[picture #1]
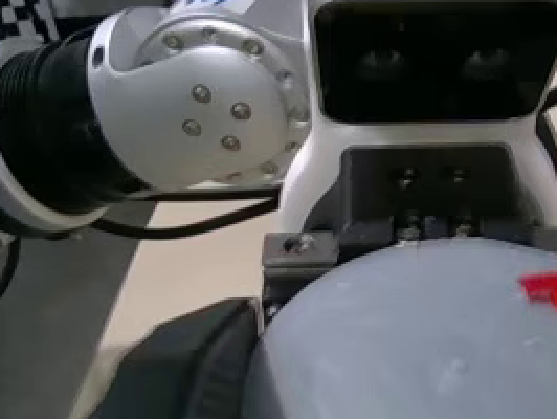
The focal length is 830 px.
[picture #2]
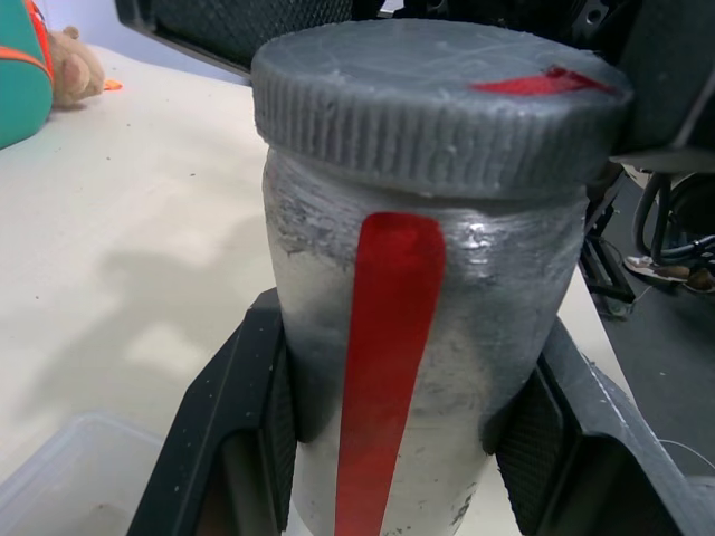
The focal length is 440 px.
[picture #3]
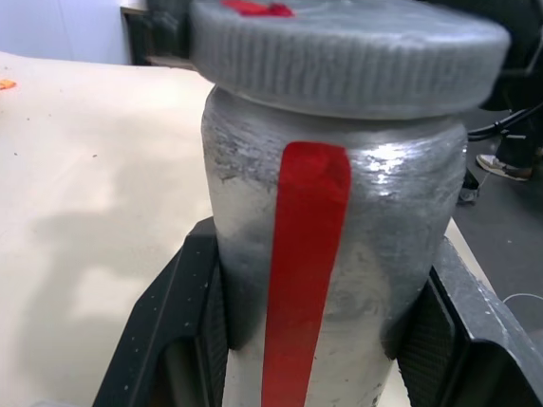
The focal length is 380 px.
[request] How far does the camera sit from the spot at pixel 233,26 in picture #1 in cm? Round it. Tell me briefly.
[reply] The camera is 24 cm from the spot at pixel 233,26 in picture #1.
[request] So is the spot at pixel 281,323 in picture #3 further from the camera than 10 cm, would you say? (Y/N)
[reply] N
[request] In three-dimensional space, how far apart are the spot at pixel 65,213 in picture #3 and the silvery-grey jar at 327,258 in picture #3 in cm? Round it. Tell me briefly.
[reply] Roughly 34 cm in a straight line.
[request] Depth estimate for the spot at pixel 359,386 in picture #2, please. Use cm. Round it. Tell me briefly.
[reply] It's 6 cm away.
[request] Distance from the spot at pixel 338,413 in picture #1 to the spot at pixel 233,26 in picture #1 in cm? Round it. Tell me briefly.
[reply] approx 17 cm
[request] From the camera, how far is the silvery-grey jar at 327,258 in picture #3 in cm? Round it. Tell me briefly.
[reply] 6 cm or so.
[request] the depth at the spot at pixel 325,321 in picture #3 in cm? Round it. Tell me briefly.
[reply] 6 cm from the camera.
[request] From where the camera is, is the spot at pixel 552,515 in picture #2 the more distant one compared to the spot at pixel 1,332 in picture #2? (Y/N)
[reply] N
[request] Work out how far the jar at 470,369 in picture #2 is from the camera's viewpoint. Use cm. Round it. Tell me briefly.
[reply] It's roughly 6 cm from the lens.
